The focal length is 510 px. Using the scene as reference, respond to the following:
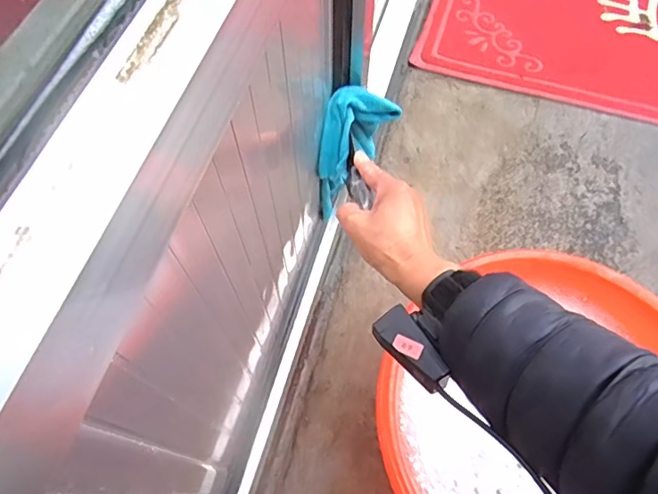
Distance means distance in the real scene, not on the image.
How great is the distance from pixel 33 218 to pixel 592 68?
40.55 inches

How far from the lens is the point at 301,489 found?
0.564m

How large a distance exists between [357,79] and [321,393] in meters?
0.365

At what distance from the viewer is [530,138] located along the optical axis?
0.787 meters

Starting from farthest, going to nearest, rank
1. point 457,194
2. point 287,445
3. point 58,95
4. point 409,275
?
point 457,194, point 287,445, point 409,275, point 58,95

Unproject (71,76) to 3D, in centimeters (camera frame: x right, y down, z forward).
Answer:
(-8.1, -5.4, 16.0)

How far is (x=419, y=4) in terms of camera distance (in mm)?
891

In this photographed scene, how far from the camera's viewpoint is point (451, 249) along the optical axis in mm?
711

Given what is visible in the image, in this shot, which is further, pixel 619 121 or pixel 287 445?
pixel 619 121

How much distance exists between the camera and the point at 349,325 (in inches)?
25.71

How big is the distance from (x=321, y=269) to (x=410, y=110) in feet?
1.064

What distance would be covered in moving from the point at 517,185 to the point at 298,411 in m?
0.450

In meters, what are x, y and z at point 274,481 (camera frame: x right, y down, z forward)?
(-0.060, 0.257, 0.557)

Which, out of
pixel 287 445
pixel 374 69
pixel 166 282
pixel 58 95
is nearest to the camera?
pixel 58 95

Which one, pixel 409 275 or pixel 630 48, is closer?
pixel 409 275

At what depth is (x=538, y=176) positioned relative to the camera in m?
0.759

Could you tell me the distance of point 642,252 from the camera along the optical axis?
0.700 meters

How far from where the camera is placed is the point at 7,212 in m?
0.148

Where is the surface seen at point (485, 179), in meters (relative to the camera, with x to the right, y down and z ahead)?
(0.231, -0.100, 0.754)

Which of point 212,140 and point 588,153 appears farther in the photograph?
point 588,153

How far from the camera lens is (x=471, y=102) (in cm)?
81.7

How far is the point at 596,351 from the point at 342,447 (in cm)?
35.8

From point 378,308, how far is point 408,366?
275 millimetres
